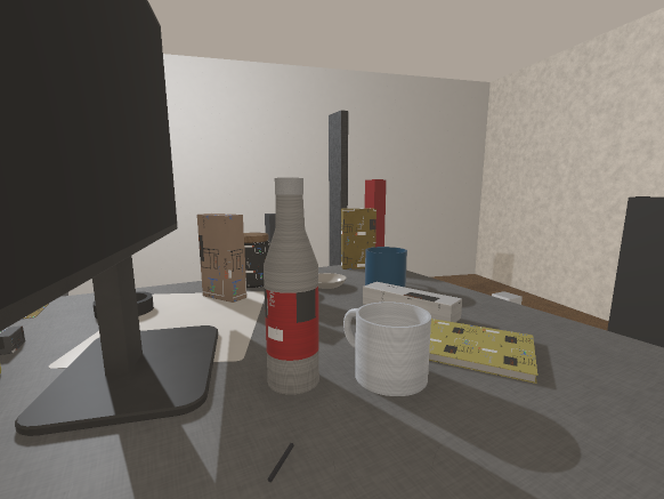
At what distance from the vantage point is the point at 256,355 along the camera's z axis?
46.7 cm

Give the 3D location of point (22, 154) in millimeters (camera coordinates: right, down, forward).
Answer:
(-186, -57, 211)

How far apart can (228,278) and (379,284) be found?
296 mm

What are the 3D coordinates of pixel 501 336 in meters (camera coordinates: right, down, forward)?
(0.245, 0.125, 0.504)

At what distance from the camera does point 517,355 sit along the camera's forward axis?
1.459 feet

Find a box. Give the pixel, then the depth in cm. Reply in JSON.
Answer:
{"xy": [356, 236], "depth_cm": 97.1}

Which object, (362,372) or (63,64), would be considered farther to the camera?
(362,372)

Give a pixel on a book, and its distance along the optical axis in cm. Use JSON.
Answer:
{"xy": [484, 349], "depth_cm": 46.1}

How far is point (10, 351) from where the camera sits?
0.47m

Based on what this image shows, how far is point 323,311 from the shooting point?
641 millimetres

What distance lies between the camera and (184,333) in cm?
51.3

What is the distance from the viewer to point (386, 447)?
299 mm

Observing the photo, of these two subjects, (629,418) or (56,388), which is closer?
(629,418)

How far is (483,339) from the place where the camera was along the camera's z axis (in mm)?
493

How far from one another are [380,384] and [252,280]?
47.7cm

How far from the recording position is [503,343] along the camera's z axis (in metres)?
0.48

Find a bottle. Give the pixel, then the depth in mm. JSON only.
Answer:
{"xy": [291, 296], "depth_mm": 359}

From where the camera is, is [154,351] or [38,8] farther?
[154,351]

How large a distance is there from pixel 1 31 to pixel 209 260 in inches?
20.86

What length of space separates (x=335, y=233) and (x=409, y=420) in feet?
5.86
